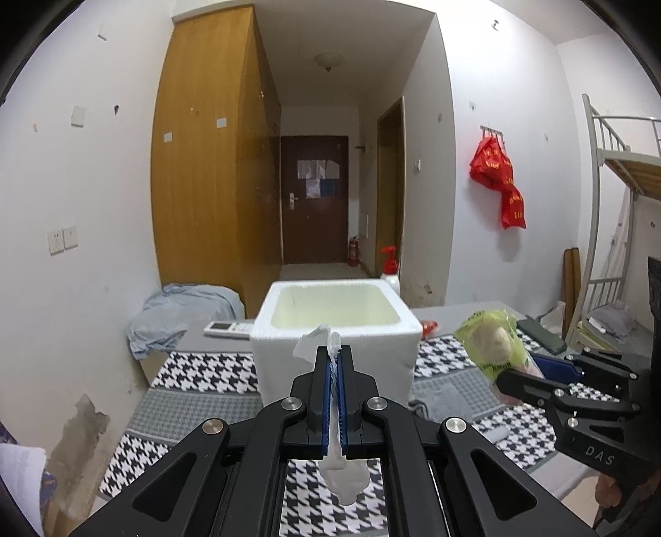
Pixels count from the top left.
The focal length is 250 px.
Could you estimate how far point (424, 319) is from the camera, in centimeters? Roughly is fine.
It's about 61 centimeters away.
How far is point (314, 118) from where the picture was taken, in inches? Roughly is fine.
Roughly 129 inches.
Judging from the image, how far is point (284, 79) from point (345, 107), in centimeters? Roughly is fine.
About 134 centimeters, straight-line.
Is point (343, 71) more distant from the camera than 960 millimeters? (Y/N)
Y
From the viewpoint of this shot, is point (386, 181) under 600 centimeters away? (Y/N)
Y
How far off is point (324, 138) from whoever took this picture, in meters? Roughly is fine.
It's about 3.41 meters away.
